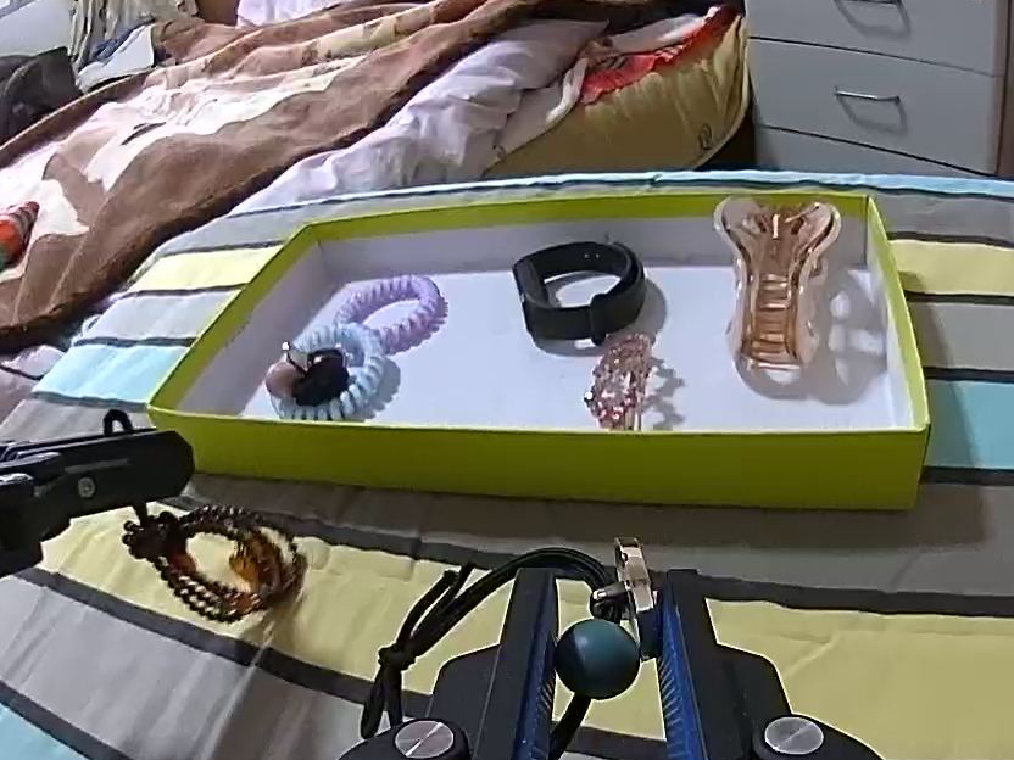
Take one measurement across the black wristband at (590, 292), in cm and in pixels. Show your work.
Actual span ~ 5.0 cm
Edges: (519, 292), (645, 292)
Apparent span = 645 - 519 = 126 px
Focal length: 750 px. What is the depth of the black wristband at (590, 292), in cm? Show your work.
Distance from the camera = focal length * actual span / apparent span = 750 * 5.0 / 126 = 29.8 cm
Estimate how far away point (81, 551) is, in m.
0.245
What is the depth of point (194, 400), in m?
0.280
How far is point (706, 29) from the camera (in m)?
1.014
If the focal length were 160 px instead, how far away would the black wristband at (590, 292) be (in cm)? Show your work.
Distance from the camera = focal length * actual span / apparent span = 160 * 5.0 / 126 = 6.3 cm
